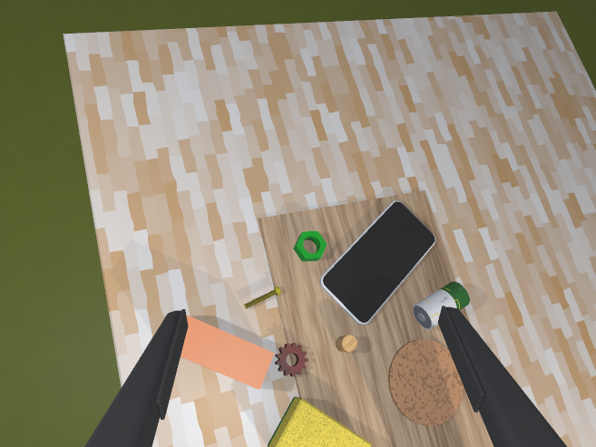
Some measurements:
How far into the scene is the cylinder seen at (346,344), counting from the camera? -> The depth is 46.4 centimetres.
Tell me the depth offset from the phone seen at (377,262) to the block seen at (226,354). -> Depth difference is -10.1 centimetres.
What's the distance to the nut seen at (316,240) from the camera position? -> 50.5 centimetres.
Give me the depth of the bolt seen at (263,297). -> The bolt seen at (263,297) sits about 47.4 centimetres away.
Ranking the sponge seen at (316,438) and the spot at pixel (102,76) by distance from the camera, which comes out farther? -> Farther: the spot at pixel (102,76)
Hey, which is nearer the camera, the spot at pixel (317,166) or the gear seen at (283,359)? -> The nearer one is the gear seen at (283,359).
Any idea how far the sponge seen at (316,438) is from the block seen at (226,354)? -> Close to 12.0 centimetres.
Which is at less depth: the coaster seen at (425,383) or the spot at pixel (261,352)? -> The spot at pixel (261,352).
